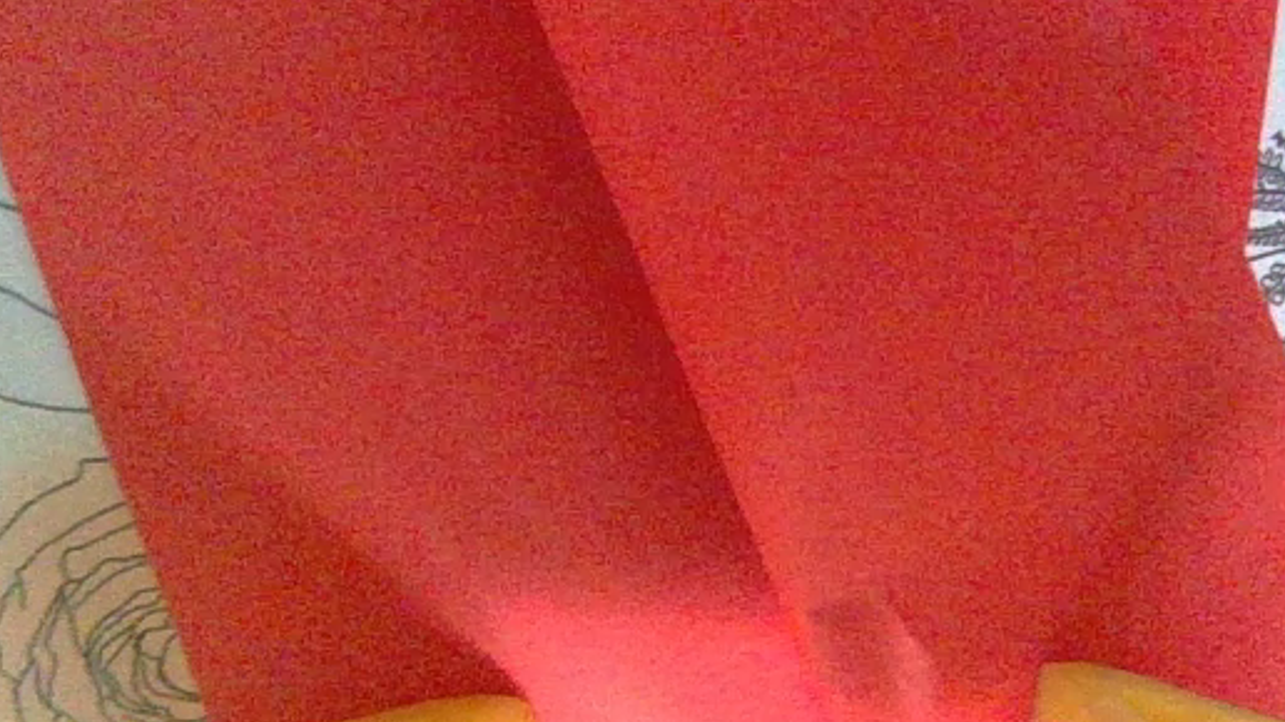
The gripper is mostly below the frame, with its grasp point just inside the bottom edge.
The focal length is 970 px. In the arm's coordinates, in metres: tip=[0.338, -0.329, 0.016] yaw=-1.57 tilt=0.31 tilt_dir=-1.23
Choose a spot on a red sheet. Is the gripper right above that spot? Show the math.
Red sheet: pixel (648, 280)
Where the gripper would land: (766, 717)
Gap right in the image ≈ -0.008 m
Gap up in the image ≈ 0.045 m
Image right, in the arm's axes = (cos(yaw), sin(yaw)) = (cos(-1.57), sin(-1.57)) = (0.001, -1.000)
Image up, in the arm's axes = (-sin(yaw), cos(yaw)) = (1.000, 0.001)
Move = gap right × image right + gap up × image up = -0.008 × (0.001, -1.000) + 0.045 × (1.000, 0.001) = (0.045, 0.008) m
Target = tip + move = (0.338, -0.329) + (0.045, 0.008) = (0.383, -0.321) m
Distance to move = √(0.045² + 0.008²) = 0.046 m
Lined up (within 0.02 m)? 0.046 ≥ 0.02, so no
